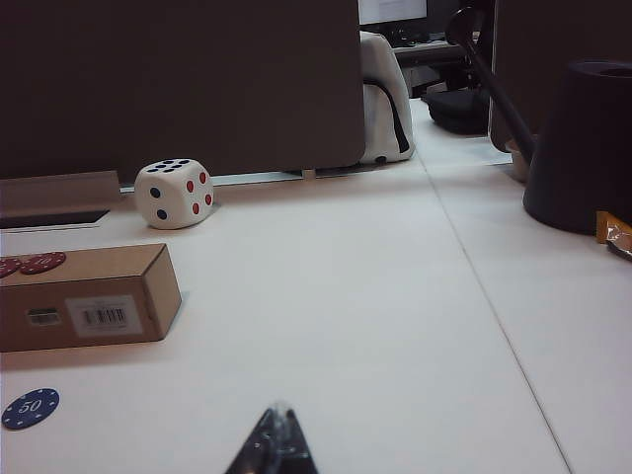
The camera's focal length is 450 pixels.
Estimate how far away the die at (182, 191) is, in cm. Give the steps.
Physical span ≈ 10.6 cm
Endpoints: (136, 201), (212, 186)
Span in the image = sqrt((212 - 136)^2 + (201 - 186)^2) = 77 px
Distance from the camera = focal length * physical span / span in the image = 450 * 10.6 / 77 = 61.9 cm
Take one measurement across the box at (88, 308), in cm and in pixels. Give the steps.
Physical span ≈ 9.1 cm
Endpoints: (84, 249), (92, 345)
Span in the image = sqrt((92 - 84)^2 + (345 - 249)^2) = 96 px
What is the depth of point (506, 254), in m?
0.482
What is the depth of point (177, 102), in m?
0.728
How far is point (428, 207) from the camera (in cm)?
61.8
